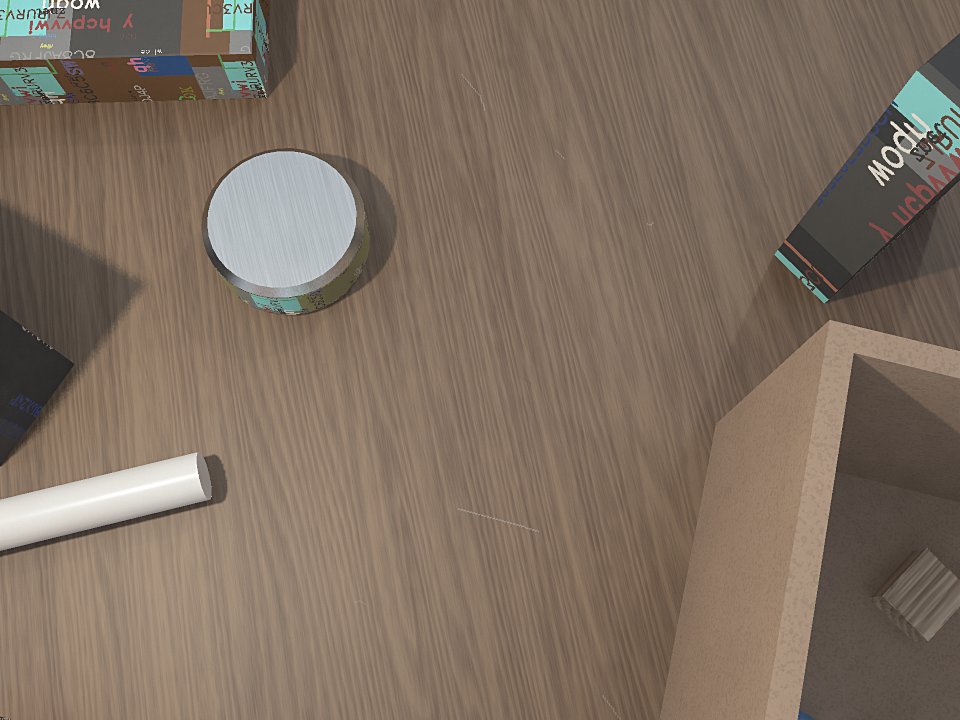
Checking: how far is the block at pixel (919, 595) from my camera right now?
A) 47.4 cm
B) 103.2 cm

A

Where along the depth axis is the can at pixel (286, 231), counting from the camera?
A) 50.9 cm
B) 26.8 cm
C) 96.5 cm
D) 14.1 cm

A

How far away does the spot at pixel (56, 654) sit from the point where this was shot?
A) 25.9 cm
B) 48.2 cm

B

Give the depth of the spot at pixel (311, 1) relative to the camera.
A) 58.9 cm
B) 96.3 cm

A

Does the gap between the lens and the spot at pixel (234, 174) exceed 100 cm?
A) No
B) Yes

A

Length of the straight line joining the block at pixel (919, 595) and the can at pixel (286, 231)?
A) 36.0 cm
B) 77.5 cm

A

